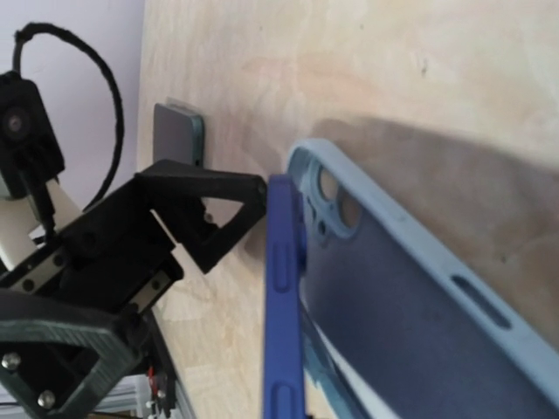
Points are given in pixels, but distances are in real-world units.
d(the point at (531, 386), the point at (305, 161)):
114 mm.
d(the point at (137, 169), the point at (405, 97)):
563 mm.
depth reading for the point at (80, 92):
616 mm.
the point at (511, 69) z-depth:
95 mm.
